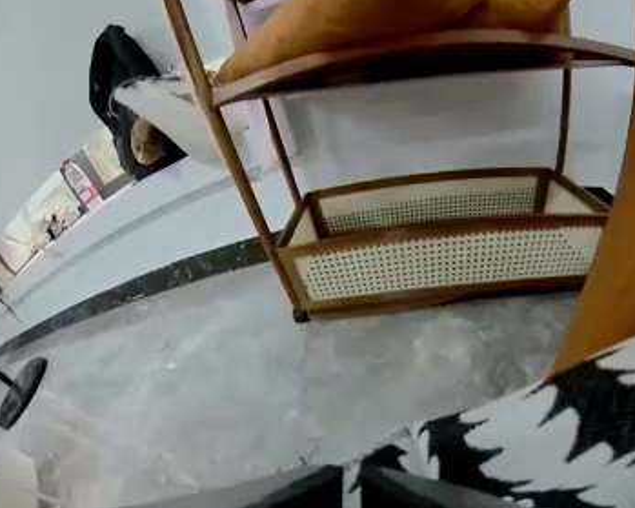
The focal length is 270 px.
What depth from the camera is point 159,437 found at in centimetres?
47.3

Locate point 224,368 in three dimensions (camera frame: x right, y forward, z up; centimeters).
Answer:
(-22.0, 58.4, -25.2)

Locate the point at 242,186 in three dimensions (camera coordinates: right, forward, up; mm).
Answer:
(-126, 478, 116)

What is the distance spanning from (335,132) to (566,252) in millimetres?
579

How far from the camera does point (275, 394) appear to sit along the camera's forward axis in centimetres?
48.2

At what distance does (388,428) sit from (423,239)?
1.062ft

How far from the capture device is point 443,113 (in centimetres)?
64.1

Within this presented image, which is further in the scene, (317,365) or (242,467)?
(317,365)

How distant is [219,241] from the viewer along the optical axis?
888 mm

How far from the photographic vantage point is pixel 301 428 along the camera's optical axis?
0.40 meters

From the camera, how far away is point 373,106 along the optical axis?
656 mm

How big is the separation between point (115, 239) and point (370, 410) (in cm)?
99.6

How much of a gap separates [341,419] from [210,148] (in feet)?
2.21

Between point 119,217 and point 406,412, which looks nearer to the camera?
point 406,412

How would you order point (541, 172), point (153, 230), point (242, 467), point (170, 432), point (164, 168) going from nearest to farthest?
point (242, 467), point (170, 432), point (541, 172), point (164, 168), point (153, 230)

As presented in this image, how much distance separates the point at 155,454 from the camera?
438 mm

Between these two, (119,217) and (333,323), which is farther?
(119,217)

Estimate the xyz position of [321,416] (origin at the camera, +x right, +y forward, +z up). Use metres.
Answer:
(0.001, 0.414, -0.273)

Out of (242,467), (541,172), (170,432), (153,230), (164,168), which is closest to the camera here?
(242,467)

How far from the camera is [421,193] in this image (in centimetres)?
70.5

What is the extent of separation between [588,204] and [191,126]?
0.87 metres

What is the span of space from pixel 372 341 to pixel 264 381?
0.24 m

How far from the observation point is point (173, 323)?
0.82 meters
